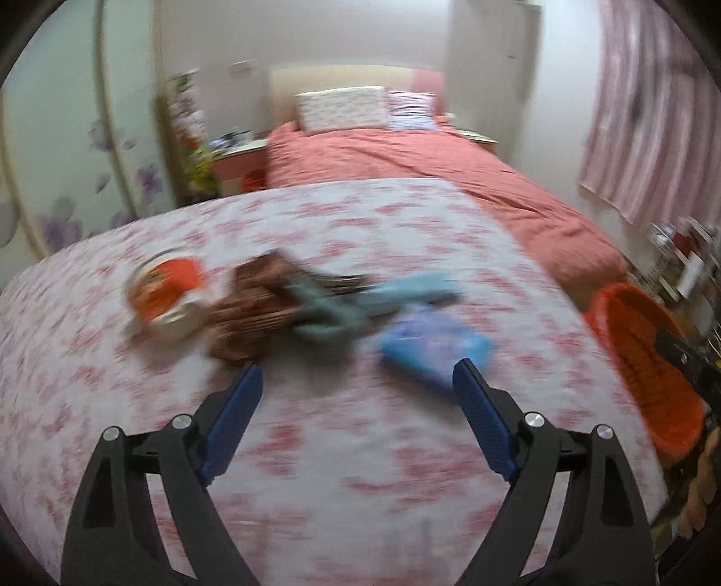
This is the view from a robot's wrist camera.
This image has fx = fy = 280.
1. What distance is the teal sock at (328, 316) from the camera at in mm?
174 millimeters
2. What distance is the brown checked scrunchie at (256, 311) from the camera at in mm?
162 millimeters
3. What distance is the blue packet at (435, 345) from the camera at in mm?
177 millimeters
4. What distance is the flowered counter at (315, 473) from the camera at in mm?
133 millimeters
5. What distance is the point at (220, 313) from the camera at in mm?
184 millimeters
